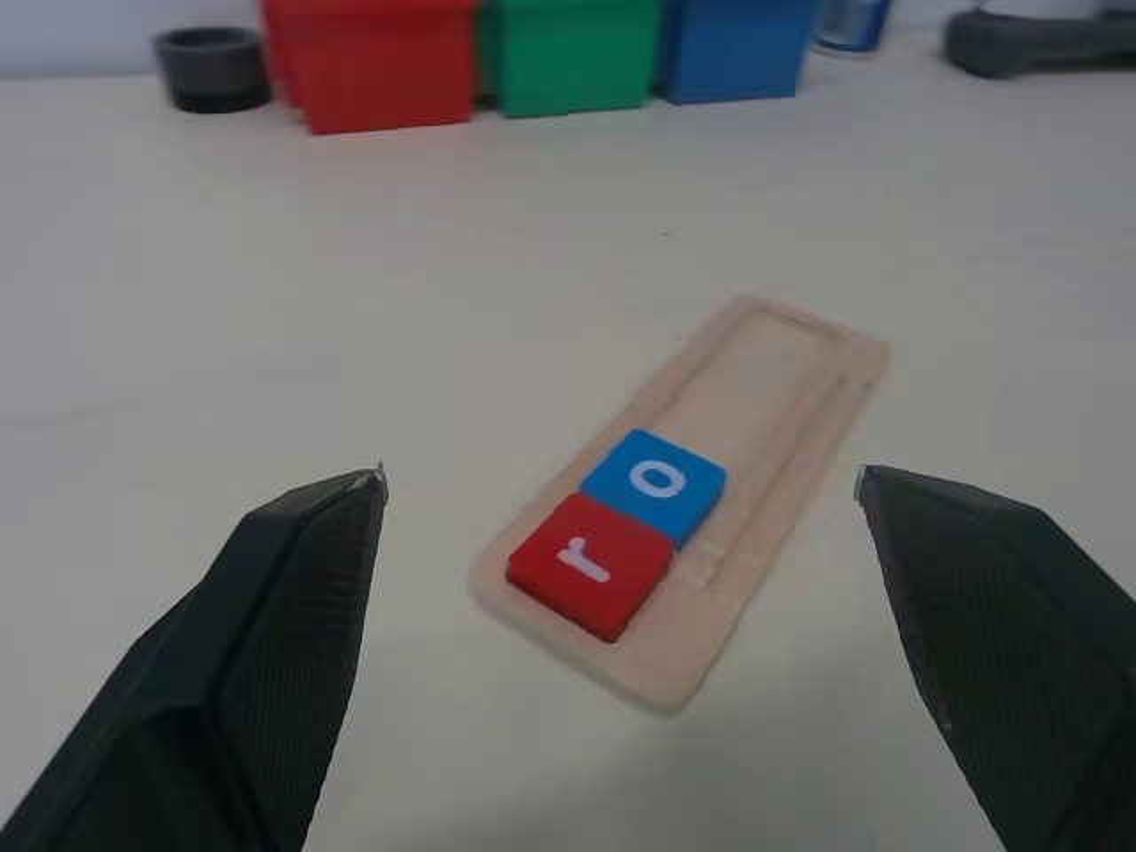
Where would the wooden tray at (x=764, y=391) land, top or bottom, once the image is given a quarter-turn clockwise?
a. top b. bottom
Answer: b
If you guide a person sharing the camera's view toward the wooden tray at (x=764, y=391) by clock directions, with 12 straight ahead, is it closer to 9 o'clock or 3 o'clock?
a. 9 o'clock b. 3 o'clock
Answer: b
